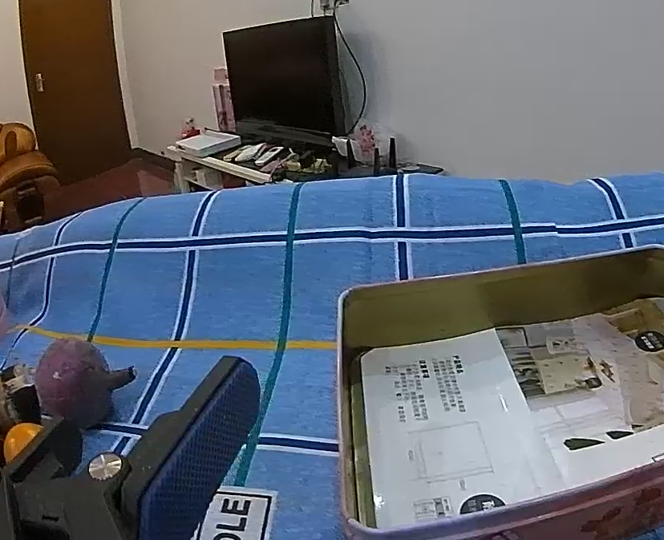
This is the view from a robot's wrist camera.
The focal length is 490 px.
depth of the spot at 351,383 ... 0.265m
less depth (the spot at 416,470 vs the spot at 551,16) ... the spot at 416,470
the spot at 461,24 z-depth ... 1.315m
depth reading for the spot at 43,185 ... 2.900m
